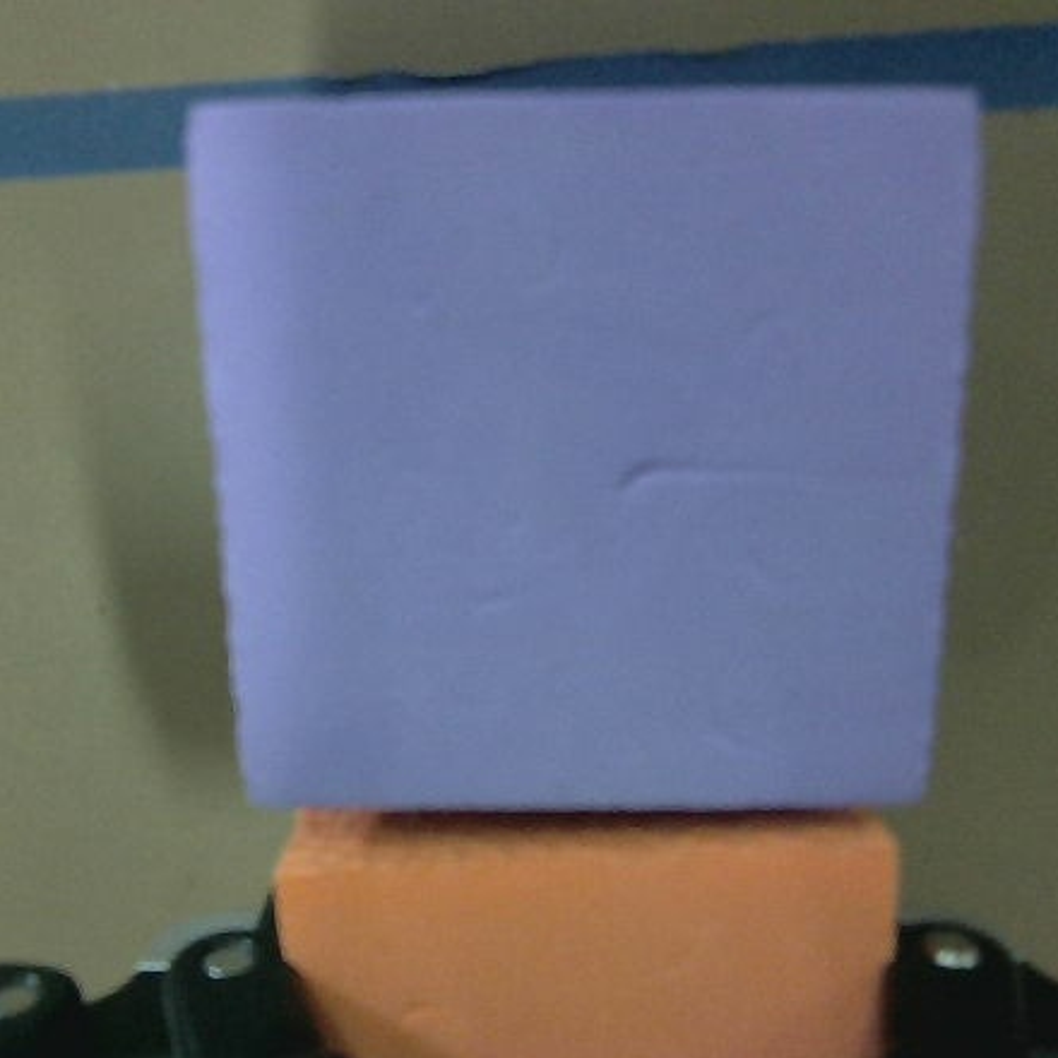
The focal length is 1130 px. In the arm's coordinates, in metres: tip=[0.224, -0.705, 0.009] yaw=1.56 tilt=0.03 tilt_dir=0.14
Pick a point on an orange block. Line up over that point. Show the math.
Orange block: at (587, 965)
Where the gripper would land: (560, 845)
Offset right in the picture ≈ 0.000 m
Offset up in the picture ≈ 0.015 m, after correcting for the viewing angle (in raw pixels, the point is below the landing spot)
Picture right, in the arm's axes = (cos(yaw), sin(yaw)) = (cos(1.56), sin(1.56)) = (0.011, 1.000)
Picture up, in the arm's axes = (-sin(yaw), cos(yaw)) = (-1.000, 0.011)
Move = offset right × picture right + offset up × picture up = 0.000 × (0.011, 1.000) + 0.015 × (-1.000, 0.011) = (-0.015, 0.000) m
New position = tip + move = (0.224, -0.705) + (-0.015, 0.000) = (0.209, -0.705) m
Distance to move = √((-0.015)² + 0.000²) = 0.015 m
Already lined up (within 0.02 m)? 0.015 < 0.02, so yes
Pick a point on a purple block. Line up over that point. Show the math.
Purple block: at (583, 446)
Where the gripper would land: (560, 845)
Offset right in the picture ≈ -0.002 m
Offset up in the picture ≈ 0.063 m
Picture right, in the arm's axes = (cos(yaw), sin(yaw)) = (cos(1.56), sin(1.56)) = (0.011, 1.000)
Picture up, in the arm's axes = (-sin(yaw), cos(yaw)) = (-1.000, 0.011)
Move = offset right × picture right + offset up × picture up = -0.002 × (0.011, 1.000) + 0.063 × (-1.000, 0.011) = (-0.063, -0.001) m
New position = tip + move = (0.224, -0.705) + (-0.063, -0.001) = (0.161, -0.706) m
Distance to move = √((-0.063)² + (-0.001)²) = 0.063 m
Already lined up (within 0.02 m)? 0.063 ≥ 0.02, so no
